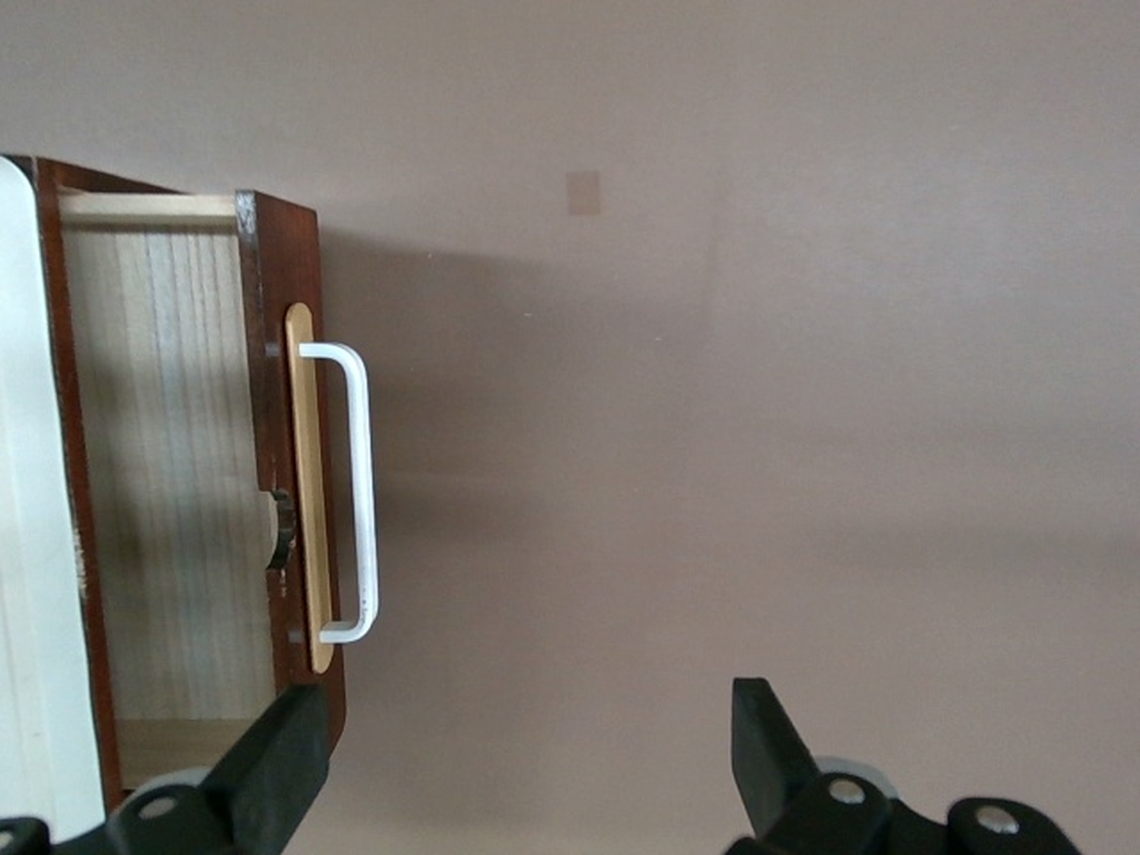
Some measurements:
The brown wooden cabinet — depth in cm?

35.5 cm

